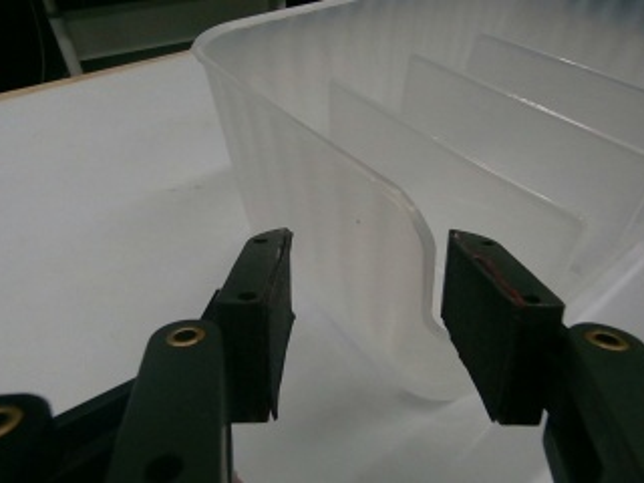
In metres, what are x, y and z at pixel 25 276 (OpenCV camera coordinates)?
(-0.136, 0.016, 0.200)

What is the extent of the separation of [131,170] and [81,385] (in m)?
0.139

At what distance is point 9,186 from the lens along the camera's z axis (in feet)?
0.810

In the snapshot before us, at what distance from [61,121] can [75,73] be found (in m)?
1.334

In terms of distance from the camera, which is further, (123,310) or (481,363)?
(123,310)

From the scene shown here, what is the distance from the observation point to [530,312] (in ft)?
0.230

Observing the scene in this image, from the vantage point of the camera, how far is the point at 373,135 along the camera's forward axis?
211 millimetres

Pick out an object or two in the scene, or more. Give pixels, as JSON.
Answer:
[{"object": "tray wall", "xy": [403, 262]}]

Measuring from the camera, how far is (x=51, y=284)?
0.196m

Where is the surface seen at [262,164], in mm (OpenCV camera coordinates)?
(-22, -28, 159)

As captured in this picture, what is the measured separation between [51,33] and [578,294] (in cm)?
163.5

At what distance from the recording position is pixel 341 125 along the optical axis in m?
0.222

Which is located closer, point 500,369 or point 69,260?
point 500,369

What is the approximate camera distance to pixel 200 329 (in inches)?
2.80

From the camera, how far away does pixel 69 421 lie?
2.40 inches

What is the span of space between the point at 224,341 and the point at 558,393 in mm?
55

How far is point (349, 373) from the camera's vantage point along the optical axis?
0.544 ft

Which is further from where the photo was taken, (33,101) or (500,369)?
(33,101)
